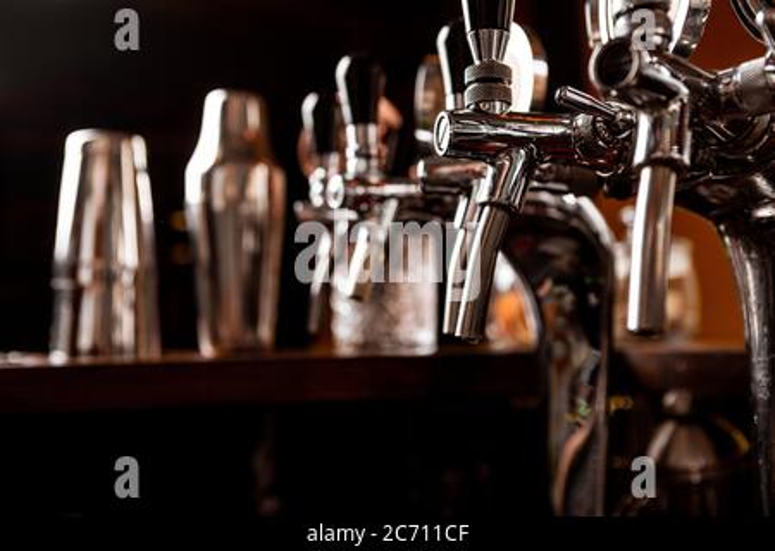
- Please tell me the depth of the beer tap handle at 360,112 as seen from the camera. Answer in millimetres.
= 1077
- How far off is the stainless steel cocktail shaker at 105,250 from whoever took this picture in millimetres?
= 1351
- If I'm looking through this camera, how far away is pixel 255,374 in millimetres?
= 1247
- How far back from the lens is pixel 643,160 in millimetres?
= 800
- What distance separates pixel 102,193 from the camera in millimetres?
= 1357
- I'm checking: pixel 617,117 further than 2000 millimeters from the camera?
= No
- I'm wondering how far pixel 643,160 is from the stainless steel cocktail shaker at 105,250. Answer in millimetres.
= 691
